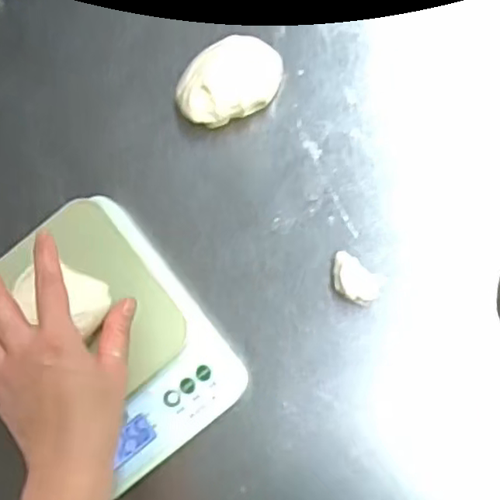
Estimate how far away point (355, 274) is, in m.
0.45
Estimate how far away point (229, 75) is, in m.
0.47
